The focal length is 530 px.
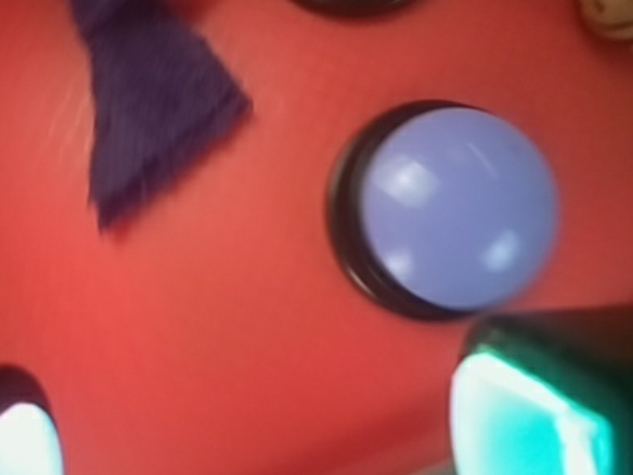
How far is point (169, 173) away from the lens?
0.20 metres

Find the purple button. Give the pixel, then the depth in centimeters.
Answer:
[458, 208], 19.1 centimeters

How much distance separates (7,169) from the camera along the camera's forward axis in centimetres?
19.8

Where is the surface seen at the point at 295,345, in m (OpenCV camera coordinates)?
(-0.008, 0.043, 0.212)

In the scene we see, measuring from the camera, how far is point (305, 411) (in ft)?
0.70

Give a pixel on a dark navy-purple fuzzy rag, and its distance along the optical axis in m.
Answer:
[148,86], 0.199 m

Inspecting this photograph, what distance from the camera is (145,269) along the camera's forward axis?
0.672 feet

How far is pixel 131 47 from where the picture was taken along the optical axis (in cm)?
20.1

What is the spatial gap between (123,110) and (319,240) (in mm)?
93

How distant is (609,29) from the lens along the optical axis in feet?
0.73

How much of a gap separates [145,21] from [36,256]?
0.10 m

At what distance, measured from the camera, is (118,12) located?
0.663 ft

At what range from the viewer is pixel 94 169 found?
200 millimetres

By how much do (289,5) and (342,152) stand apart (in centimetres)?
6.6

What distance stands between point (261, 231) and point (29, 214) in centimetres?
9.2

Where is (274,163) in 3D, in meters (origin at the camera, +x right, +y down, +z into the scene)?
(-0.017, -0.030, 0.213)
